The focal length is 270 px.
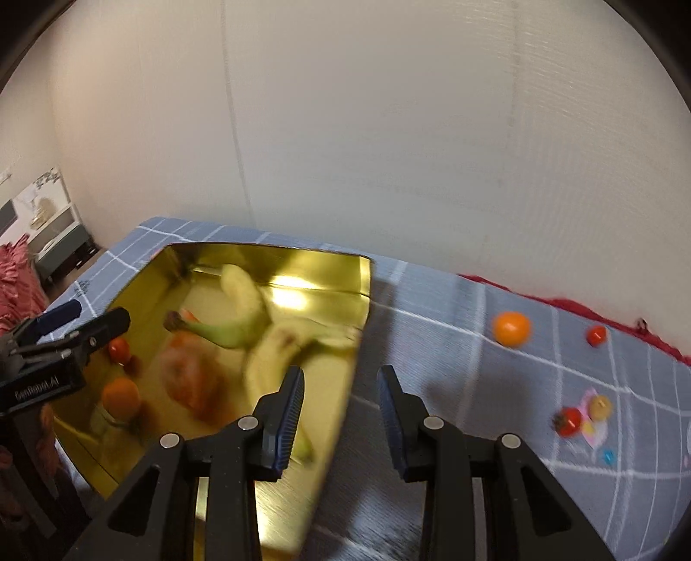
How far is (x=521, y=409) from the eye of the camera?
0.18m

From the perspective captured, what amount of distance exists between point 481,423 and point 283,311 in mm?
217

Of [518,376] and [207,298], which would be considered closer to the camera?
[518,376]

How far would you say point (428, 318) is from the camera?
260mm

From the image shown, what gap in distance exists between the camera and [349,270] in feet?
0.87

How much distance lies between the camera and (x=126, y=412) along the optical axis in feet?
0.53

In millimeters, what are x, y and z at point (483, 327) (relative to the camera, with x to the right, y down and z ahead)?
(149, 28, 245)

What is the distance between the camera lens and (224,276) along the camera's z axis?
27.1 centimetres

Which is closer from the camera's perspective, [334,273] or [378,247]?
[334,273]

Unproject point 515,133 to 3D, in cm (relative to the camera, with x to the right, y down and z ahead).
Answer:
(18.7, -17.8, 19.3)

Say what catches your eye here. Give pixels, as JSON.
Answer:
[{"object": "small red fruit", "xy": [595, 334]}, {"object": "brownish fruit", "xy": [601, 407]}, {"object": "tomato", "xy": [569, 421]}]

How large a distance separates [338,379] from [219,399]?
0.347 ft

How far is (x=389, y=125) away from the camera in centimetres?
25.6

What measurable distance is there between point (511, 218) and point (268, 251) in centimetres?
28.7

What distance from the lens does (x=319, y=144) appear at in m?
0.31

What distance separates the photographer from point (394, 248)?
369 millimetres

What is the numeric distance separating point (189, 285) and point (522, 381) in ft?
1.31

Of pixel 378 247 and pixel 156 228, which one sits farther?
pixel 156 228
